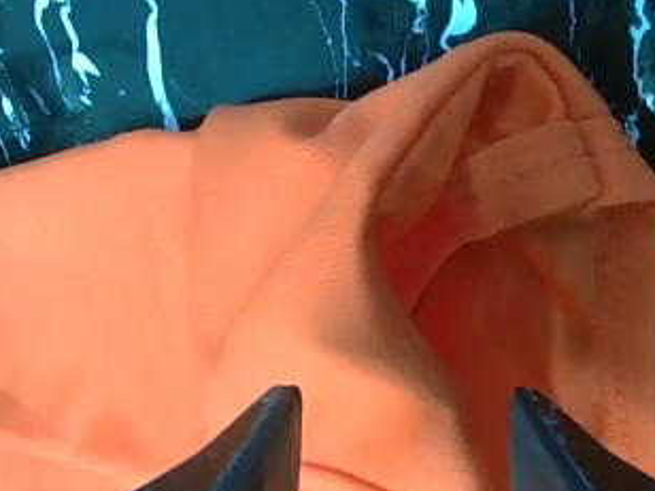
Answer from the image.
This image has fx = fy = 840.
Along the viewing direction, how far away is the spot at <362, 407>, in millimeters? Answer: approximately 161 mm
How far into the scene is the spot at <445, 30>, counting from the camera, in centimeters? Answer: approximately 15.8 cm
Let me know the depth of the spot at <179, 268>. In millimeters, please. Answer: approximately 230 mm
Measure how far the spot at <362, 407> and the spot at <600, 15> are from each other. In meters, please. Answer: approximately 0.083 m
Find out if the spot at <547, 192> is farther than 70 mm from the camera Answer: yep
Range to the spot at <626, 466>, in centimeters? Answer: approximately 9.8 cm
